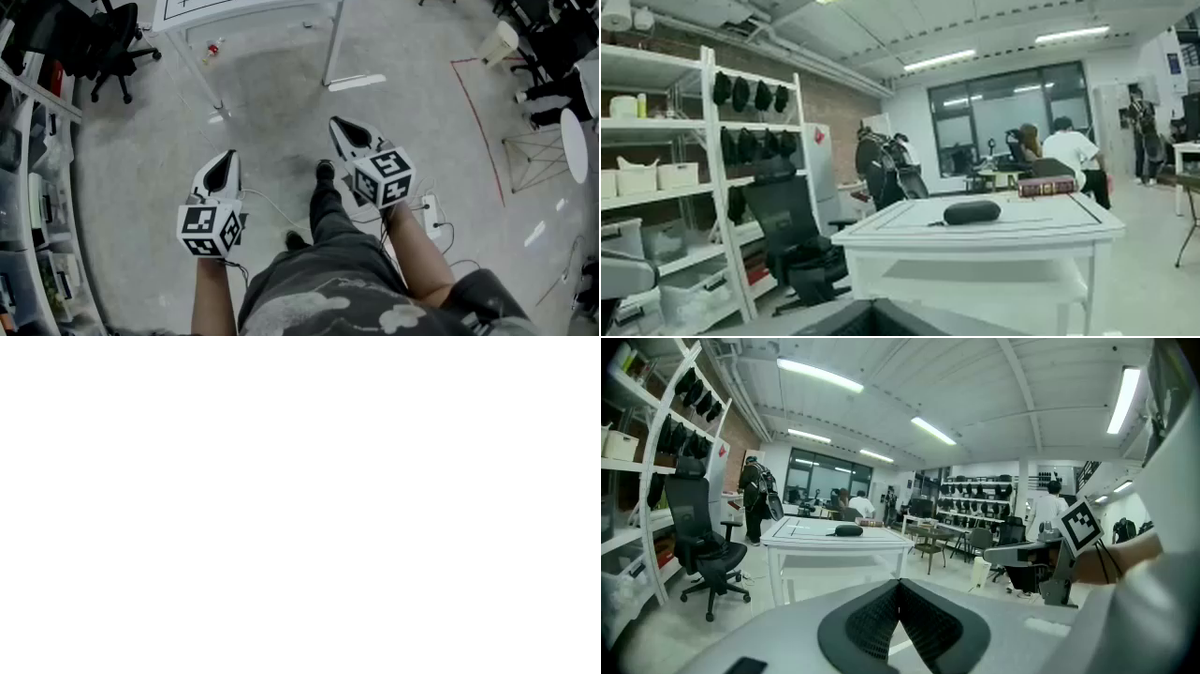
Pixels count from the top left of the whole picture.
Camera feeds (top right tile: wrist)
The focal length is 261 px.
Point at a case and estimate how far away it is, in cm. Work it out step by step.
Position in the image: (970, 210)
Edge pixels: (944, 216), (1001, 209)
Span in the image = sqrt((1001 - 944)**2 + (216 - 209)**2) = 57 px
Physical span ~ 16.6 cm
Distance from the camera = focal length * physical span / span in the image = 261 * 16.6 / 57 = 76.0 cm
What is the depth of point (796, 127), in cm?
245.8
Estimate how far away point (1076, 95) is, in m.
4.53
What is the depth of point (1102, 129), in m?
4.19
